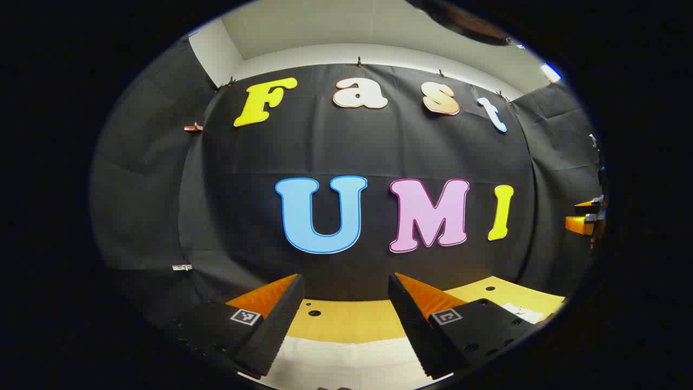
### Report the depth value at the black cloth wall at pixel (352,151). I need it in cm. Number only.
58.0

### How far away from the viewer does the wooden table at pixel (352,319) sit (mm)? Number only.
564

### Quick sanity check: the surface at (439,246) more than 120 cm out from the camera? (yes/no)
no

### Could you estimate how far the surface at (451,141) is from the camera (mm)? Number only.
596

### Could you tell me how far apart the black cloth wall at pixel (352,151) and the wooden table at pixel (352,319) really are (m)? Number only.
0.769

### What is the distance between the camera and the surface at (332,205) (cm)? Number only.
57.4

